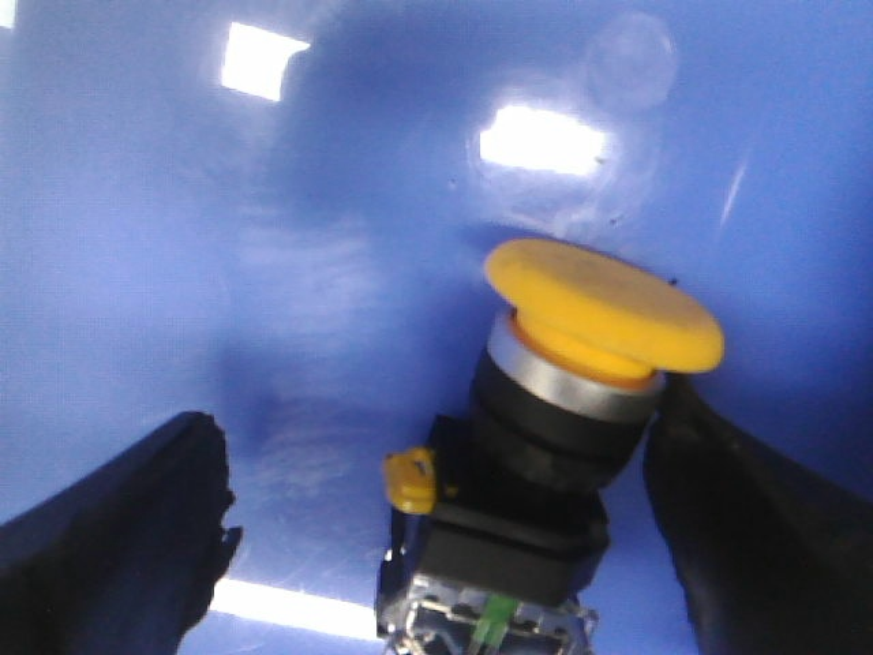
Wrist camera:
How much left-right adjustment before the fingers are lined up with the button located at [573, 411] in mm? right 21
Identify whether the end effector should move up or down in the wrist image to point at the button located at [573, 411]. up
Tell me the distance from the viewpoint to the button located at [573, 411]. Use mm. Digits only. 101
